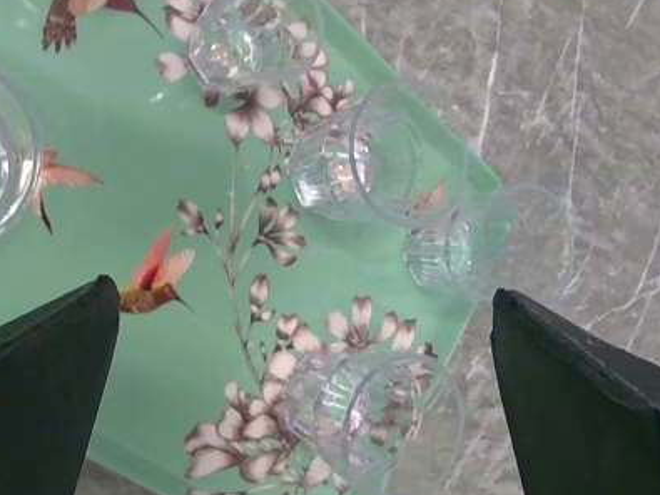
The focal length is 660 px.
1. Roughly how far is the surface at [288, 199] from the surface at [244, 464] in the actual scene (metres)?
roughly 0.168 m
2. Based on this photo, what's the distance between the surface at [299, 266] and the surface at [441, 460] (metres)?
roughly 0.190 m
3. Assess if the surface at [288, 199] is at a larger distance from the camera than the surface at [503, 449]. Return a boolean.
false
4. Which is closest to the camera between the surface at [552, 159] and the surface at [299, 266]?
the surface at [299, 266]
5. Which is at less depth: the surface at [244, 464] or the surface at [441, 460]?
the surface at [244, 464]
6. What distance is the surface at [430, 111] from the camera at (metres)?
roughly 0.466 m
